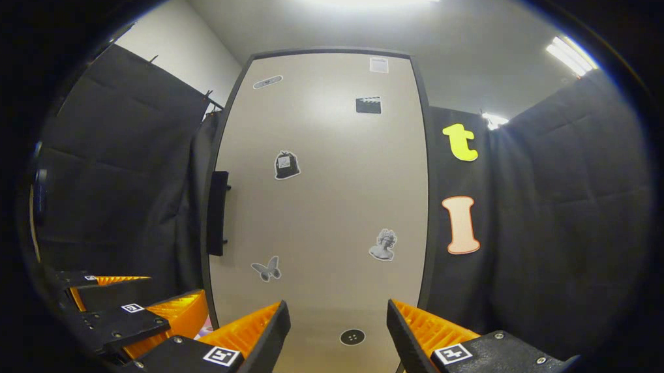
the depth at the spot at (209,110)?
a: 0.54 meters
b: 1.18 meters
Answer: b
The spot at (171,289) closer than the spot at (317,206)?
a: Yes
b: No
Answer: b
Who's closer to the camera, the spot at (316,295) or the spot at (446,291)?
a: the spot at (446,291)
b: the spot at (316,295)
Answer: b
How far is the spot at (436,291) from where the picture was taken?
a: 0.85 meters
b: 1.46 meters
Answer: a
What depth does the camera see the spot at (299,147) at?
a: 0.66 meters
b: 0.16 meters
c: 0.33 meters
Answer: c
